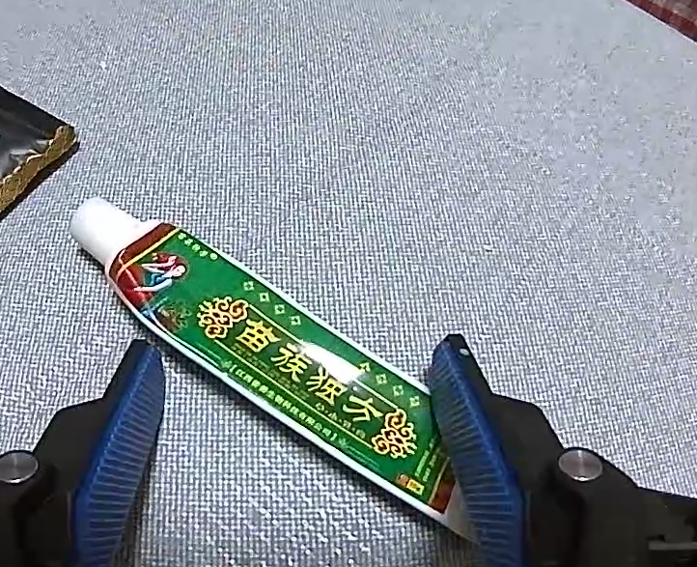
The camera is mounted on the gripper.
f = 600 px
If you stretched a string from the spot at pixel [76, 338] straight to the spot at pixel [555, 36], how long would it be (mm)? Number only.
198
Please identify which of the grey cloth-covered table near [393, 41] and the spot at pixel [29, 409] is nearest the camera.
spot at pixel [29, 409]
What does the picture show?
A green ointment-style tube with yellow Chinese characters lies on a grey woven surface between two blue-padded gripper fingers, with part of a dark, gold-edged object at the left.
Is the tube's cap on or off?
The cap is on the tube.
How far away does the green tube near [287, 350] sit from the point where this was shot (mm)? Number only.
125
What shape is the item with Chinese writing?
It is long and narrow, with a cap at one end.
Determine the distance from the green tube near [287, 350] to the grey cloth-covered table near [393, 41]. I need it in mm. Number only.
124
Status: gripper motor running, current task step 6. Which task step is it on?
It is on step 6.
